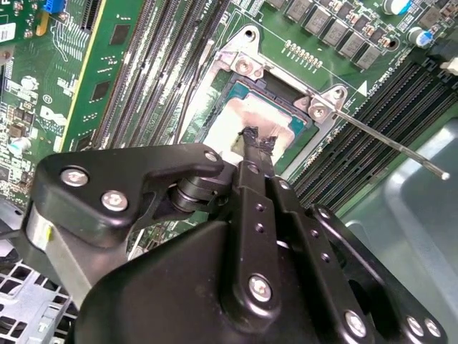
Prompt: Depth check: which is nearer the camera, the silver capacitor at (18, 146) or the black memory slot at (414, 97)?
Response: black memory slot

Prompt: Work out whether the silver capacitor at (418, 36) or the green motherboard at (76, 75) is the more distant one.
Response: green motherboard

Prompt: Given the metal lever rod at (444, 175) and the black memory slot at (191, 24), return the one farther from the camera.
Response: black memory slot

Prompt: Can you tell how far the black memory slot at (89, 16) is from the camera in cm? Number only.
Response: 12.7

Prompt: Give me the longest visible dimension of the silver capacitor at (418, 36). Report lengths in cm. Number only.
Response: 1.1

